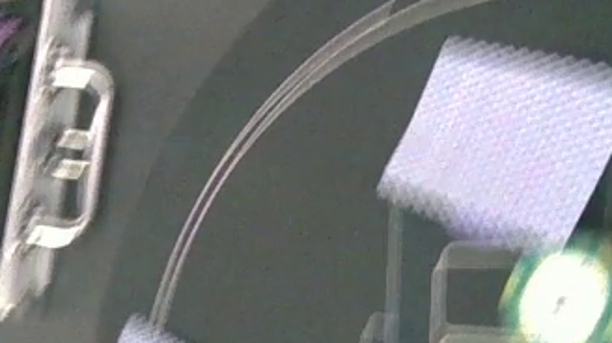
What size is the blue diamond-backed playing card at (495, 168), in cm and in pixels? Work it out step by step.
Real size ~ 7.4 cm
Edges: (463, 238), (548, 55)
Size in pixels = sqrt((548 - 463)**2 + (238 - 55)**2) = 202 px
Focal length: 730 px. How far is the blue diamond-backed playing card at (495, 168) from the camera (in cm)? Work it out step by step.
Distance = focal length * real size / size in pixels = 730 * 7.4 / 202 = 26.7 cm
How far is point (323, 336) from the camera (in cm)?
31.8
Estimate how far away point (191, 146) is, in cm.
38.6
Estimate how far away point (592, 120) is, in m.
0.25
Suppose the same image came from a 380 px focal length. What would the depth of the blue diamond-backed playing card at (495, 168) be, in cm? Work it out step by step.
Distance = focal length * real size / size in pixels = 380 * 7.4 / 202 = 13.9 cm
